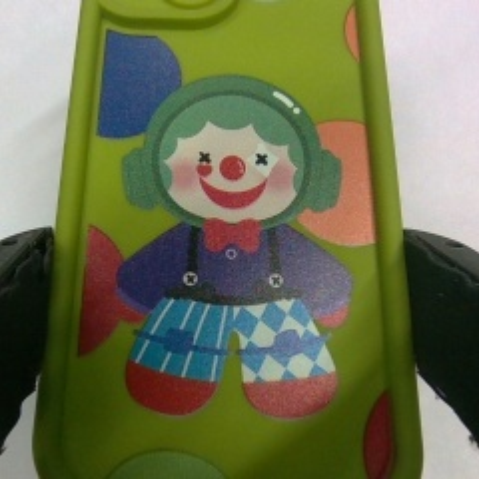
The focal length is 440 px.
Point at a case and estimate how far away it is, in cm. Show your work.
Position in the image: (228, 372)
Endpoints: (56, 239), (400, 239)
Span in the image = 400 - 56 = 344 px
True span ≈ 6.7 cm
Distance from the camera = focal length × true span / span in the image = 440 × 6.7 / 344 = 8.6 cm
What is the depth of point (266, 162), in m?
0.089
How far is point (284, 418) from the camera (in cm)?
7.7
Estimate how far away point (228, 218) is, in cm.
8.6
